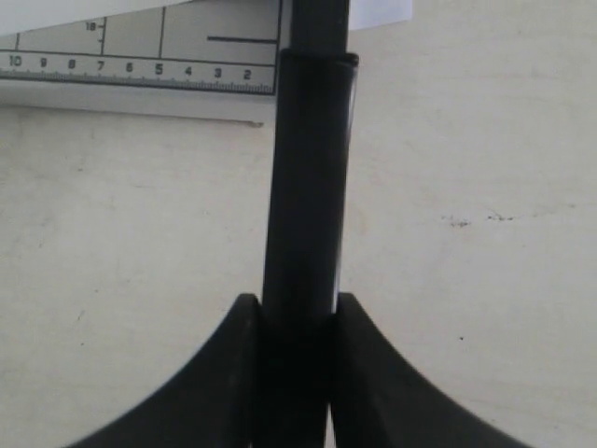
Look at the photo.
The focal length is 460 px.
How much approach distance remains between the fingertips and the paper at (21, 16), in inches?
Approximately 2.9 in
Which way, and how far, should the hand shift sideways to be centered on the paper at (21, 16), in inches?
Left by 3.7 in
